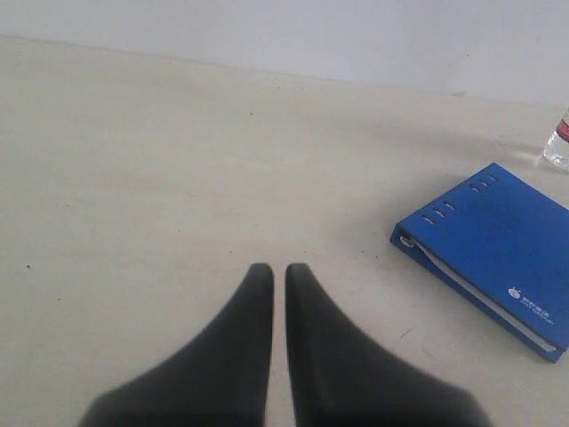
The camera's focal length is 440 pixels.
How far from the camera would you say the surface at (44, 33) is? (Unit: centimetres)
61.5 cm.

How far from the camera would you say the binder at pixel (499, 250) is? (Unit: centimetres)
34.9 cm.

How far from the camera would you say the bottle at pixel (560, 147) is? (Unit: centimetres)
50.0 cm.

How far from the camera would you say the surface at (300, 23) is? (Unit: centimetres)
59.8 cm.

How far from the camera would you say the surface at (201, 181) is? (Unit: centimetres)
40.6 cm.

How far from the camera would you say the surface at (25, 312) is? (Unit: centimetres)
27.6 cm.

What is the distance between the camera and the surface at (15, 379)? (Unit: centimetres)
24.3 cm.

